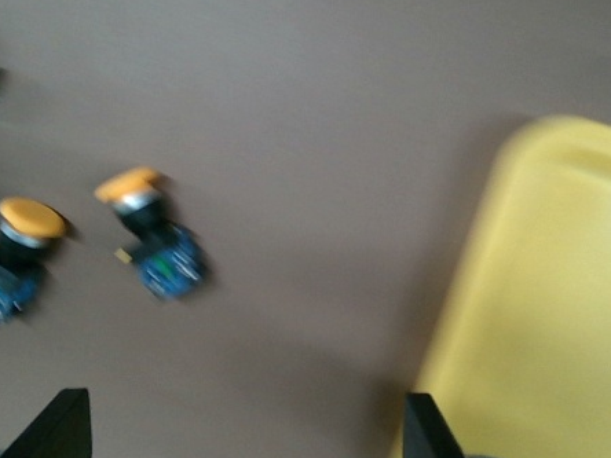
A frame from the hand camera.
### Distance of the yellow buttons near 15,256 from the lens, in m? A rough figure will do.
0.33 meters

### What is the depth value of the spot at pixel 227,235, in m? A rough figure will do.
0.35 meters

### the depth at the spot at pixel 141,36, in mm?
335 millimeters

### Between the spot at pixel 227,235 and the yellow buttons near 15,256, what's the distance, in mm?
135 millimeters

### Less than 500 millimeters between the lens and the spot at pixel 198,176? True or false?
true

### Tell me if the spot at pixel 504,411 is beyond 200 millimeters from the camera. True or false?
true

